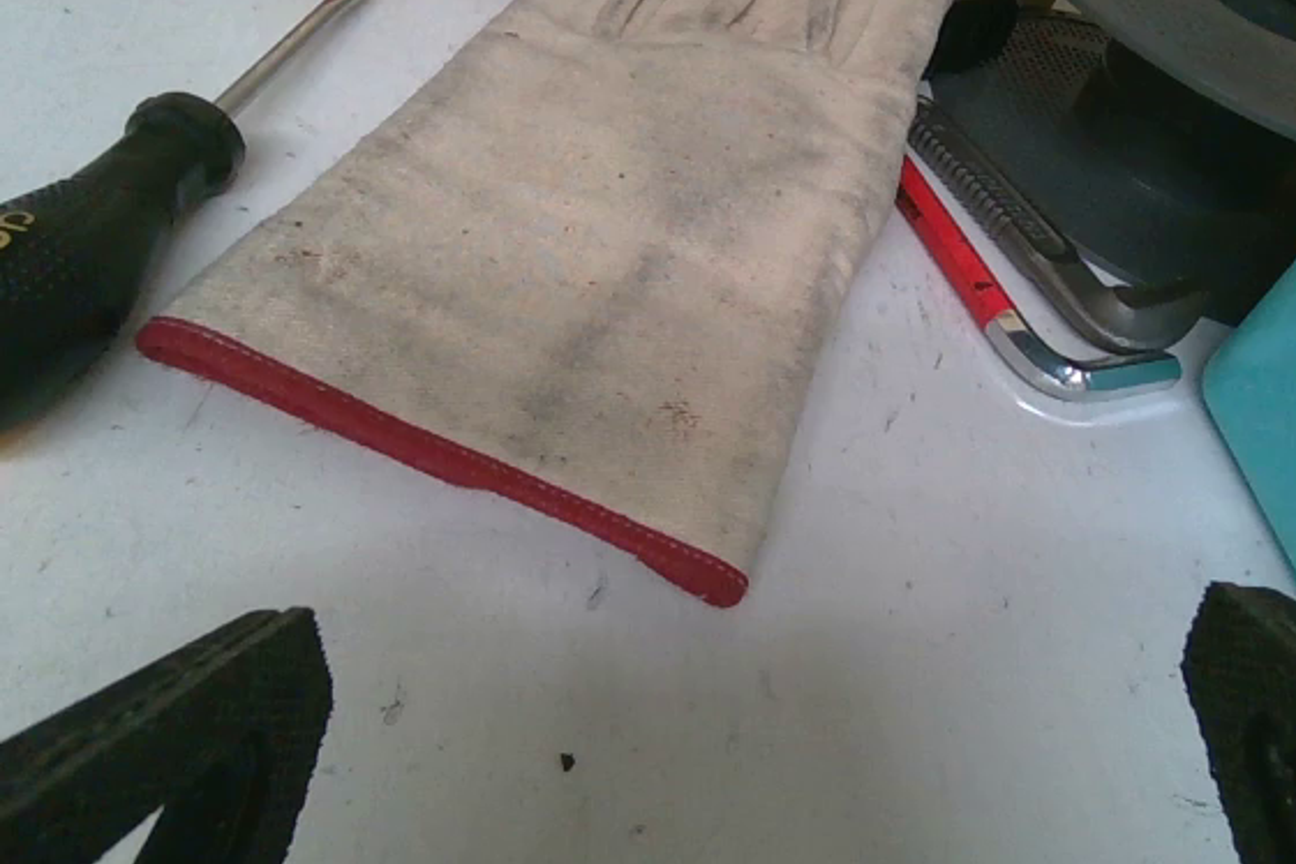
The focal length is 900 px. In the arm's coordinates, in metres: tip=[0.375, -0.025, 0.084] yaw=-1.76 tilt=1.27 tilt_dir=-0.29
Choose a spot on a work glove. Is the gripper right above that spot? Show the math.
Work glove: pixel (562, 289)
Going straight down, the gripper lands at: (620, 840)
Error right in the image ≈ -0.027 m
Error up in the image ≈ 0.109 m
Image right, in the arm's axes = (cos(yaw), sin(yaw)) = (cos(-1.76), sin(-1.76)) = (-0.188, -0.982)
Image up, in the arm's axes = (-sin(yaw), cos(yaw)) = (0.982, -0.188)
Move = error right × image right + error up × image up = -0.027 × (-0.188, -0.982) + 0.109 × (0.982, -0.188) = (0.112, 0.006) m
New position = tip + move = (0.375, -0.025) + (0.112, 0.006) = (0.487, -0.019) m
Length of the move = √(0.112² + 0.006²) = 0.112 m
Lined up (within 0.02 m)? 0.112 ≥ 0.02, so no
